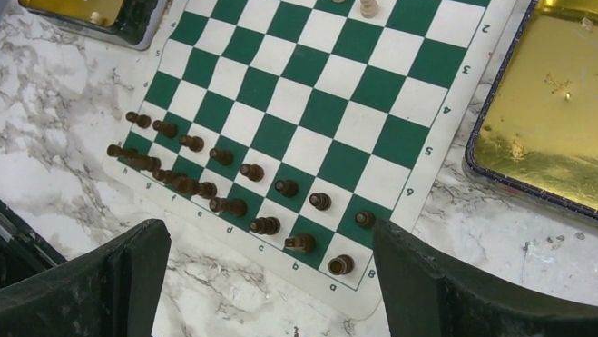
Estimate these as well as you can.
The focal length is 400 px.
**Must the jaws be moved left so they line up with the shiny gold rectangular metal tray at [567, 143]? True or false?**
False.

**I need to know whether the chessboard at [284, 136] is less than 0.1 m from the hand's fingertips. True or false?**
False.

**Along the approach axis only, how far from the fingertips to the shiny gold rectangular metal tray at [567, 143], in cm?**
Roughly 12.1 cm.

